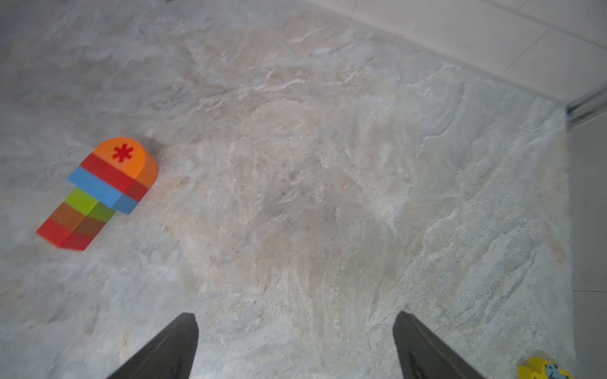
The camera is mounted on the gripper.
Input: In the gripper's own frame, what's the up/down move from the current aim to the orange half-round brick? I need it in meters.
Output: You need 0.023 m up.
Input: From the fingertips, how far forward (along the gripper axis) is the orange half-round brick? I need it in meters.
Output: I'd say 0.188 m.
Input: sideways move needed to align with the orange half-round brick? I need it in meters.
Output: 0.210 m left, approximately.
